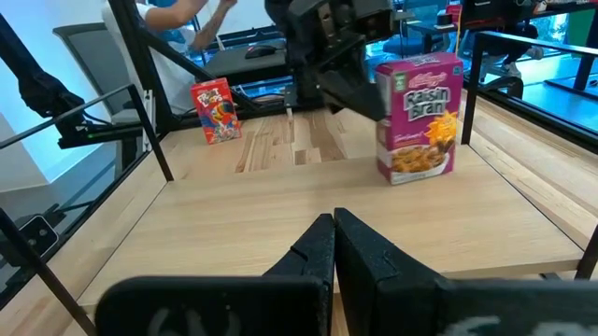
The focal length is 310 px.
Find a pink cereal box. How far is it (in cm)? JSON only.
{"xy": [420, 80], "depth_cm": 28.5}
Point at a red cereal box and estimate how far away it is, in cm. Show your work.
Position in the image: (210, 92)
Edge pixels: (207, 81), (223, 140)
Size in pixels = √((223 − 207)² + (140 − 81)²) = 61 px
Real size ≈ 12.2 cm
Depth = focal length × real size / size in pixels = 310 × 12.2 / 61 = 62.0 cm
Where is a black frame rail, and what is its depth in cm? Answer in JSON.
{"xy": [9, 229], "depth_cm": 22.9}
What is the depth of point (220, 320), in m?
0.037
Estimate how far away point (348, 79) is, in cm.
30.2
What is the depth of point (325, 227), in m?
0.087
